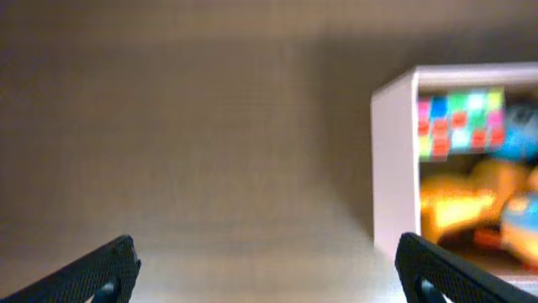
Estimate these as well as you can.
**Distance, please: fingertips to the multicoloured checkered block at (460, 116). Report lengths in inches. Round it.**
roughly 11 in

